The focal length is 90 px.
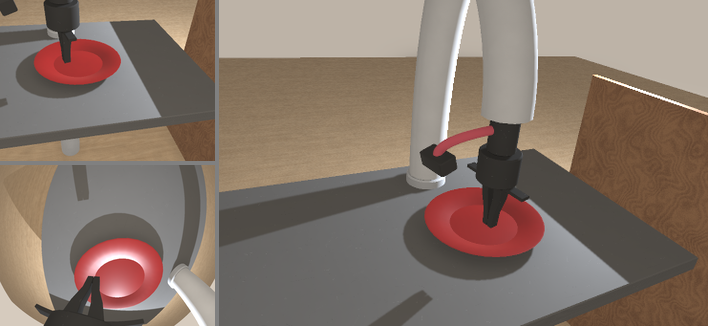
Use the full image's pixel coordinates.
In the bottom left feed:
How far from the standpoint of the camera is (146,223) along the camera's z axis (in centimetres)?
17.0

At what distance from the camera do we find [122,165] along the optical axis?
132mm

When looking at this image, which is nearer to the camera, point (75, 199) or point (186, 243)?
point (75, 199)

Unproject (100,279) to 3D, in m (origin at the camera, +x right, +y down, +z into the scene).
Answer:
(-0.018, 0.085, 0.204)

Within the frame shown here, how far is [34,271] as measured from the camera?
3.173 feet

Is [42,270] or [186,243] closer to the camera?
[186,243]

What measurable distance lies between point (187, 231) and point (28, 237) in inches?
57.45

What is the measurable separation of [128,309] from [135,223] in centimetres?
29.5

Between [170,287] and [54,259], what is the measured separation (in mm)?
386

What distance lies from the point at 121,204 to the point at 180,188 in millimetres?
190

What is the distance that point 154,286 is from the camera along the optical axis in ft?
0.657

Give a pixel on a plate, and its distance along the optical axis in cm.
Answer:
(121, 271), 19.8 cm

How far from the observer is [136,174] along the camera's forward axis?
0.138 metres

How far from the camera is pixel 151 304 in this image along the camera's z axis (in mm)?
249

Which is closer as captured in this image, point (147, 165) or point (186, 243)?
point (147, 165)

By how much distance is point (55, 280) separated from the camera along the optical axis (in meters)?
0.216

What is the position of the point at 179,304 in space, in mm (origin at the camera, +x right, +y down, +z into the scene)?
(1888, 1538, 1273)

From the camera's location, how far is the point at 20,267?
0.967 metres
